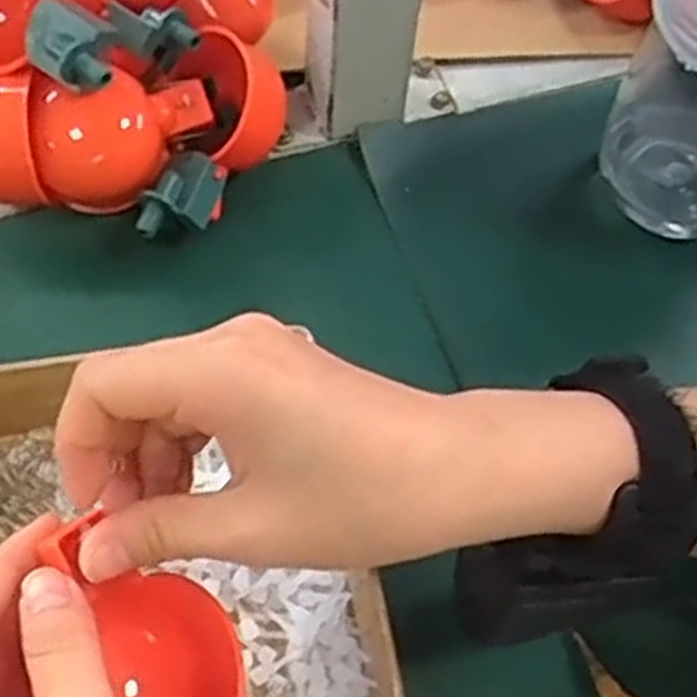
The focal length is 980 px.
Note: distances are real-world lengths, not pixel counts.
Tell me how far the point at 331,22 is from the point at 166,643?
0.271m

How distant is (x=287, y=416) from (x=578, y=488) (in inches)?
3.52

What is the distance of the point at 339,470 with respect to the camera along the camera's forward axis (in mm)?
259

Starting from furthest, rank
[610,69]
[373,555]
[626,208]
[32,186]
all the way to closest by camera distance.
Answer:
[610,69]
[626,208]
[32,186]
[373,555]

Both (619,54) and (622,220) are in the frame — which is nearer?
(622,220)

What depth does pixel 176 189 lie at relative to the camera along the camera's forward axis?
1.420 feet

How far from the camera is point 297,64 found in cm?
50.7

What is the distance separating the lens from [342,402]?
0.265 m

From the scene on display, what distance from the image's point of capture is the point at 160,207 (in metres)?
0.426

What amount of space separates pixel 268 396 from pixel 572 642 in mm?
178

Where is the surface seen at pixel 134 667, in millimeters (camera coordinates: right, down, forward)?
(-69, 102, 311)

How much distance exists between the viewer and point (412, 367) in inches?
17.15

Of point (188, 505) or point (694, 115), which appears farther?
point (694, 115)

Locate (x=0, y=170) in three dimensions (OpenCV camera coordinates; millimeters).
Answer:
(-151, -77, 423)

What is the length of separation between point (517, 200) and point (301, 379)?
250mm

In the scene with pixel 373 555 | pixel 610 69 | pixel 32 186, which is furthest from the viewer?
pixel 610 69

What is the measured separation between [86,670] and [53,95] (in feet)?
0.866

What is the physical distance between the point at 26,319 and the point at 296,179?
0.143 m

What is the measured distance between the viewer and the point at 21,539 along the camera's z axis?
284 mm

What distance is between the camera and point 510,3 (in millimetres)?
542

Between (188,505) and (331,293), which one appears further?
(331,293)

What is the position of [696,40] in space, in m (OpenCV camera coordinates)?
(0.129, -0.115, 0.372)

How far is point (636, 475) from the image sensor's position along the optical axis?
0.291 metres
